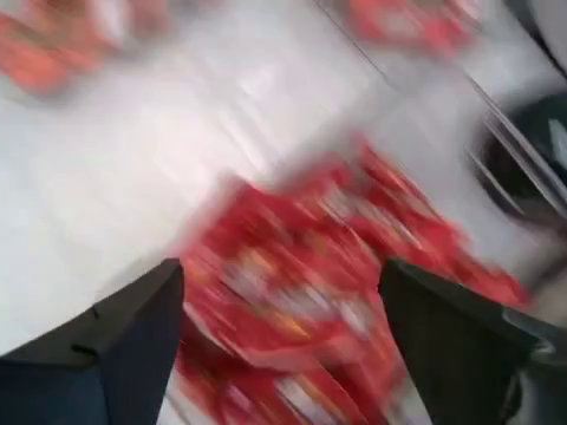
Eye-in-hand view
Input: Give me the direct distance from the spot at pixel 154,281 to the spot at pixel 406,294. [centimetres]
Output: 6.1 cm
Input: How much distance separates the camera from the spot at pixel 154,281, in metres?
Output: 0.083 m
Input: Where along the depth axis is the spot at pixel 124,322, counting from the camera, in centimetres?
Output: 6.4 cm
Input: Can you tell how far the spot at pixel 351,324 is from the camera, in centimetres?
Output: 23.9 cm
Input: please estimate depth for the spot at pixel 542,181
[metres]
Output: 0.333 m
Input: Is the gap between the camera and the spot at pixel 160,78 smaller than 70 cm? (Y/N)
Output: Y
